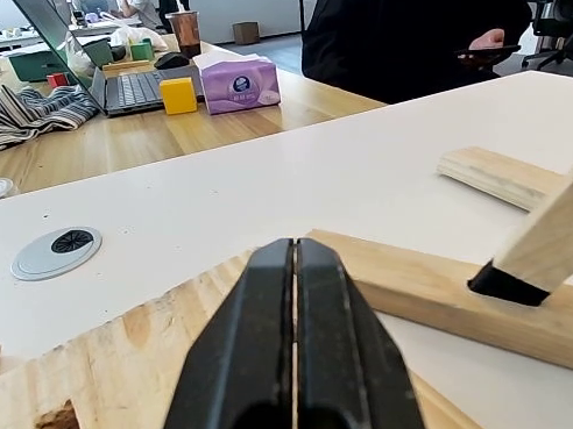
which one is more distant the point at (240, 118) or the point at (319, 270)
1: the point at (319, 270)
2: the point at (240, 118)
-> 2
Report the depth value at the point at (79, 377).
1: 5.5 inches
2: 3.8 inches
-> 1
How far does the camera sit from the point at (372, 320)?
1: 5.3 inches
2: 2.6 inches
-> 2
If I drew a straight line from the point at (319, 270) to the point at (79, 377), how long would it be?
1: 2.3 inches
2: 4.8 inches
-> 2
I want the one farther from the camera, the point at (333, 7) or the point at (231, 114).
1: the point at (333, 7)
2: the point at (231, 114)
-> 1
In this picture, how far from the camera is the point at (493, 326)?
1: 6.4 inches
2: 3.7 inches
-> 1
What is the Euclidean distance between the point at (372, 320) and the point at (333, 7)?
1: 37.6 inches
2: 21.6 inches
3: 65.3 inches
4: 113.5 inches
-> 1
